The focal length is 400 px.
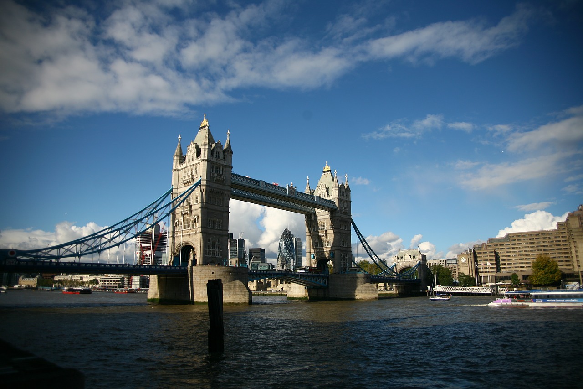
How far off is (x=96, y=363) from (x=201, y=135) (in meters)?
55.9

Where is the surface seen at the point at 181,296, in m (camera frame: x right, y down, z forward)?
(-17.43, 16.09, 63.31)

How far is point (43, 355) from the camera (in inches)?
824

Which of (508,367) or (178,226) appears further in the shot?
(178,226)

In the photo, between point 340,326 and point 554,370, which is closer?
point 554,370

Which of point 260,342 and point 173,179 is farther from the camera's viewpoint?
point 173,179

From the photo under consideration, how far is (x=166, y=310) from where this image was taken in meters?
50.8

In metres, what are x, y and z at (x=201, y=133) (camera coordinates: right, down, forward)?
(-16.36, -11.10, 72.69)

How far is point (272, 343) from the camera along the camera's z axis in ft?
90.5

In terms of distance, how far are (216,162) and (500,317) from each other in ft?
157

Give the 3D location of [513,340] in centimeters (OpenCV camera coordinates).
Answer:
(1635, 1079, 2948)

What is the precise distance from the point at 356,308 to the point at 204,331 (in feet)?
117

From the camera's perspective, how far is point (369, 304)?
71125 millimetres

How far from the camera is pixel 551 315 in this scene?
46.8 meters

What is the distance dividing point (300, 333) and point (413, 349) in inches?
381

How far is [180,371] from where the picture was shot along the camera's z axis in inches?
738

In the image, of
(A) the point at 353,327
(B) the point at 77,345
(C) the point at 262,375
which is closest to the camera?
(C) the point at 262,375

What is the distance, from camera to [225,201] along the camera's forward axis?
229ft

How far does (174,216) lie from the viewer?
7062cm

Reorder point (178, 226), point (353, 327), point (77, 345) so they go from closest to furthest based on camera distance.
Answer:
point (77, 345) < point (353, 327) < point (178, 226)

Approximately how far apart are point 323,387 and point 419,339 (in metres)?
16.4

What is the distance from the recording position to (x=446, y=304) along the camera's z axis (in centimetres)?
7388

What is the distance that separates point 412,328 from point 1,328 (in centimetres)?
3284
